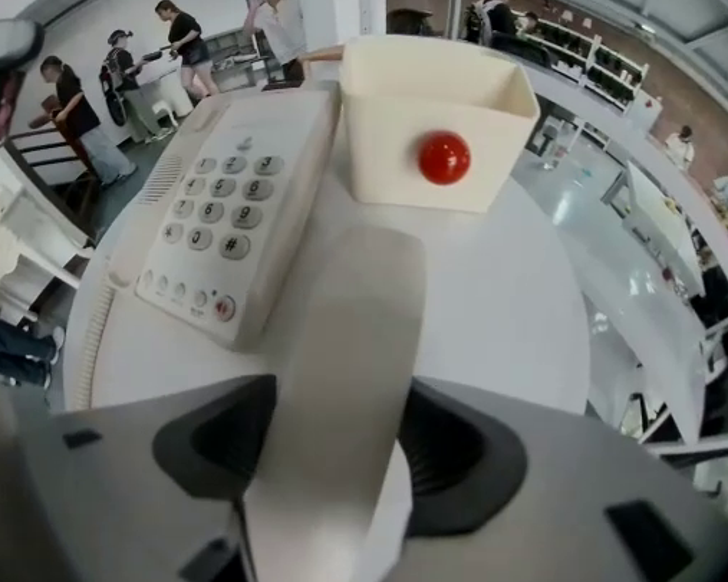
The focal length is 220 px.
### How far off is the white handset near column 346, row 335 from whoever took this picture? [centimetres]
around 9.7 centimetres

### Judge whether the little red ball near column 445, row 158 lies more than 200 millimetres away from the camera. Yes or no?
no

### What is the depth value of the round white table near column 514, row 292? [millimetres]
around 145 millimetres

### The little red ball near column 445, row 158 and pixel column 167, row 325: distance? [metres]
around 0.213 metres

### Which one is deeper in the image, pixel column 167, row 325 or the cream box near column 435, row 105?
pixel column 167, row 325

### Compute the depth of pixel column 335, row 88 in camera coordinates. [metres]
around 0.123 metres

